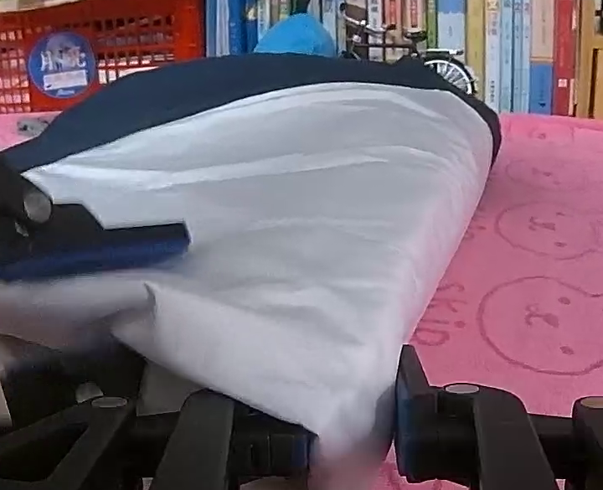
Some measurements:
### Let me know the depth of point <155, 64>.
24 inches.

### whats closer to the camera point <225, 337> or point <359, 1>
Point <225, 337>.

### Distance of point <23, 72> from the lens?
26 inches.

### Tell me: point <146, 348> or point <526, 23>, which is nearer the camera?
Point <146, 348>.

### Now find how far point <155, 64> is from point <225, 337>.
22 inches.

